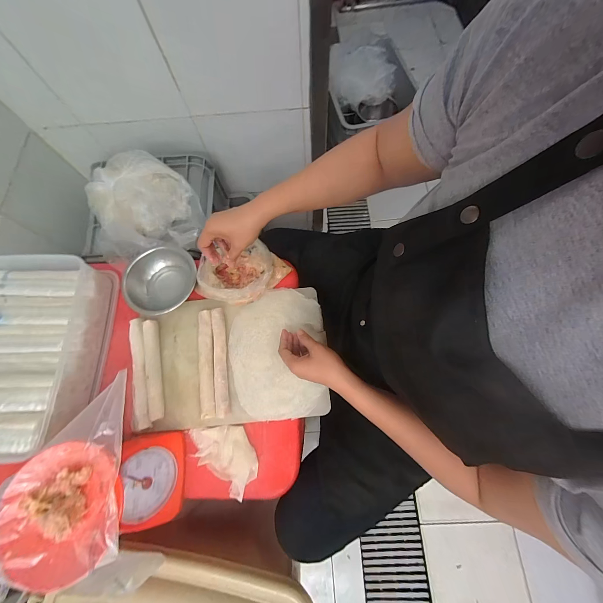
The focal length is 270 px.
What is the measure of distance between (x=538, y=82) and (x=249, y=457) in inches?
23.36

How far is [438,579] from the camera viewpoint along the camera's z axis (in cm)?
89.6

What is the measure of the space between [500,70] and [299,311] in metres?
0.448

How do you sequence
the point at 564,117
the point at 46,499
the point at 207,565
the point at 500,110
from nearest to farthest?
the point at 564,117 < the point at 500,110 < the point at 46,499 < the point at 207,565

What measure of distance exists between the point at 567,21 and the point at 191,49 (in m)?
0.778

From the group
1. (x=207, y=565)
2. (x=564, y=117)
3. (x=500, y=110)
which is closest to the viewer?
(x=564, y=117)

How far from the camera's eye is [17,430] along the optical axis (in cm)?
44.9

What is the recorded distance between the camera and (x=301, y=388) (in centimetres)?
52.5

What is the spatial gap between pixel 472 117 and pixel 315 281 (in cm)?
40.2

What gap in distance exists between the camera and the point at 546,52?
0.540ft

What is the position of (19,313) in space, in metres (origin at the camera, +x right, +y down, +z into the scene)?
(-0.583, 0.025, 0.549)

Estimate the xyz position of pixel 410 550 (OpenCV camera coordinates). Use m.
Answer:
(0.390, 0.890, 0.950)

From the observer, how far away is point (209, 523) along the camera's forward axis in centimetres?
66.9

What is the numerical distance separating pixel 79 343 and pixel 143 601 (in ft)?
1.484

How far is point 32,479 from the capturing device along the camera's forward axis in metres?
0.383

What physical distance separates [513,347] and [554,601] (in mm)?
1358

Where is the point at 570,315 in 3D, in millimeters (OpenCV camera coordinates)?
(176, 9, 174)

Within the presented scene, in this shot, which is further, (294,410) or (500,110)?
(294,410)

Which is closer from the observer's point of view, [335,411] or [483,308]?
[483,308]

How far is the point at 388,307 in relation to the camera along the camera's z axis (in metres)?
0.315

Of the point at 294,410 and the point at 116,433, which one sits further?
the point at 294,410

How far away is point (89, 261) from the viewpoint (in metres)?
0.709

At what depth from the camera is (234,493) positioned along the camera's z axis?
0.484m
